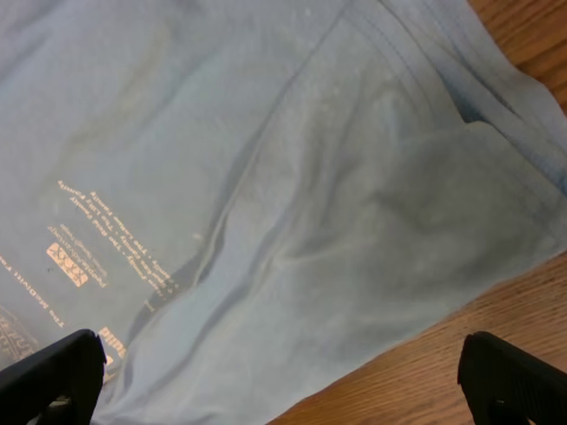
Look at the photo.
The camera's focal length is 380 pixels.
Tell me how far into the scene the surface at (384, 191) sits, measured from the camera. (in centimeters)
21.5 cm from the camera.
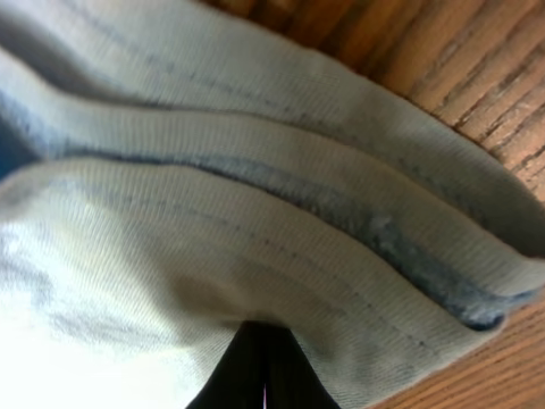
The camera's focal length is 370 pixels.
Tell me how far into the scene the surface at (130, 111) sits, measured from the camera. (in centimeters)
6.8 cm from the camera.
